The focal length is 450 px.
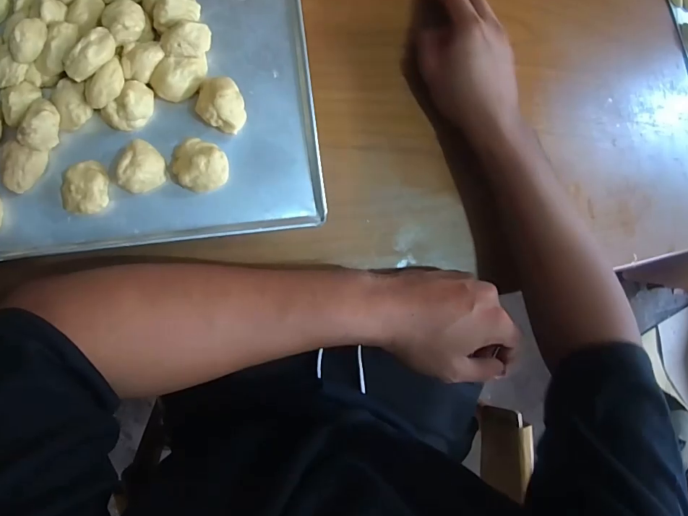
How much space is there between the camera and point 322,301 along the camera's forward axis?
29.6cm

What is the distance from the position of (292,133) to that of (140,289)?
6.18 inches

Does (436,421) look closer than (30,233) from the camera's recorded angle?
No

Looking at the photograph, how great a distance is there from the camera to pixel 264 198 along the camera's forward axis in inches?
12.45

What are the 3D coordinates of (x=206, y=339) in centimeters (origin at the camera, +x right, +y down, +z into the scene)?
(-8.4, 5.1, 26.2)

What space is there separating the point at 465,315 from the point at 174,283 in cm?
20.0

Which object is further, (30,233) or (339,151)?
(339,151)

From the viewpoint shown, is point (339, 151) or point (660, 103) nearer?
point (339, 151)

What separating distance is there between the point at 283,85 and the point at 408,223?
0.155 m

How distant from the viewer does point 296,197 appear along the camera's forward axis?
1.055ft

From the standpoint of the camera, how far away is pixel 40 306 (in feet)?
0.764

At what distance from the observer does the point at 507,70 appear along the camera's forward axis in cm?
33.0

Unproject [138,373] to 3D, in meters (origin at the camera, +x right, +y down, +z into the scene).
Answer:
(-0.125, 0.074, 0.247)

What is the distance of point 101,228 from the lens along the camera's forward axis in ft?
0.945

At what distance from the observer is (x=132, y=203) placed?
294mm

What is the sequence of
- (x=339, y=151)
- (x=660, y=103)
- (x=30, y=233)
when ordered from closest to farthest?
(x=30, y=233), (x=339, y=151), (x=660, y=103)

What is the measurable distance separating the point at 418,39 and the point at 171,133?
0.751ft

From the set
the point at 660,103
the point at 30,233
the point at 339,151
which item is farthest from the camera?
the point at 660,103

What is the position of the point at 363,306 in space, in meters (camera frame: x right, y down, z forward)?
(0.013, 0.033, 0.304)

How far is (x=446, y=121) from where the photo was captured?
1.169 ft

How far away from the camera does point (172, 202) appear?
11.77 inches

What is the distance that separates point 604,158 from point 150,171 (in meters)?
0.465

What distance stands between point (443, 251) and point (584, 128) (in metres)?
0.232
